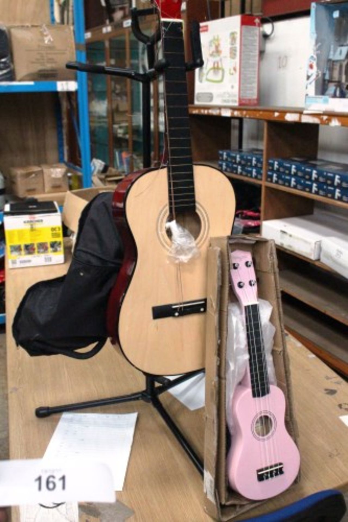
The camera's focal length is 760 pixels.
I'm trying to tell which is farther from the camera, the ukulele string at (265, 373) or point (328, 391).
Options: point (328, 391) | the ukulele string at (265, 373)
point (328, 391)
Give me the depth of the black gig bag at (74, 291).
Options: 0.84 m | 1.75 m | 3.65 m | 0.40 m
1.75 m
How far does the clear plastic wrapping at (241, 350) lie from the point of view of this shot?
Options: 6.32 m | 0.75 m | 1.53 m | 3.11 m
1.53 m
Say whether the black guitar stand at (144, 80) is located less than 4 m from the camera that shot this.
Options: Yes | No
Yes
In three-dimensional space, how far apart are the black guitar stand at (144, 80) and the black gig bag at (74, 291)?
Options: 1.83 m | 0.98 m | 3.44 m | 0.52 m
0.52 m
